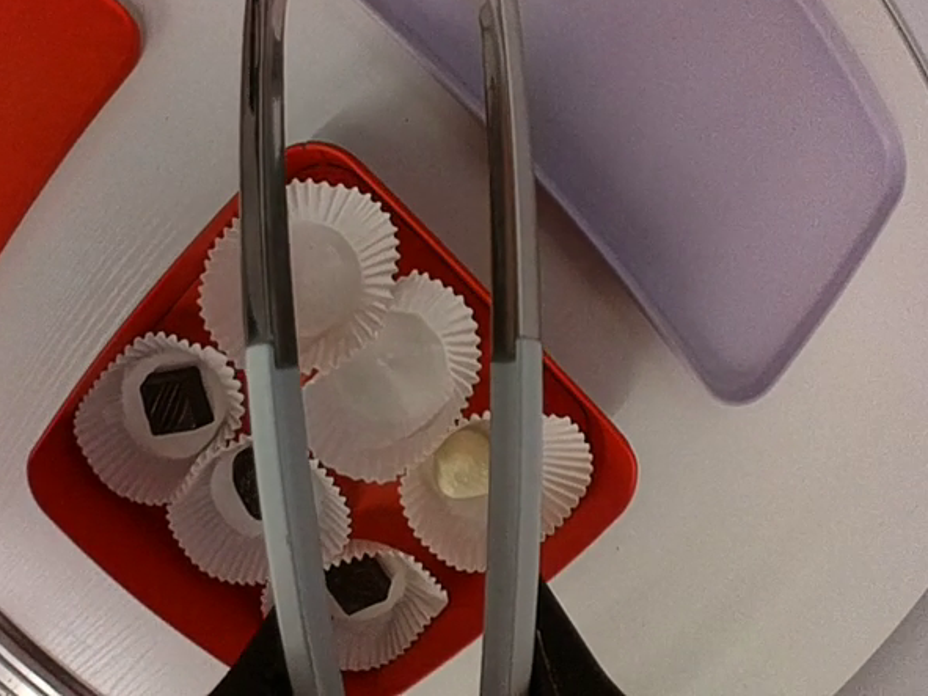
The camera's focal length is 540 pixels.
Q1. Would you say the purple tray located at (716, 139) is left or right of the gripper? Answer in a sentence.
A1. That's right.

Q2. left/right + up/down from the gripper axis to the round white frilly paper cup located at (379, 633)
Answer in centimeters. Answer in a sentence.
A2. Go 1.5 cm to the left and 15.0 cm down.

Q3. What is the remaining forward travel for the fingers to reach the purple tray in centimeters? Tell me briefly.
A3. Around 18.3 cm to go.

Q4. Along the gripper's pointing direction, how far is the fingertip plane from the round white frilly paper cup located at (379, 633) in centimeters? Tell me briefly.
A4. Looks like 7.9 cm.

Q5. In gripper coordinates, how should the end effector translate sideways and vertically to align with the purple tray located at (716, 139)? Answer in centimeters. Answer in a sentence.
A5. The alignment correction needed for the purple tray located at (716, 139) in the end effector's frame is 15.3 cm to the right and 6.7 cm up.

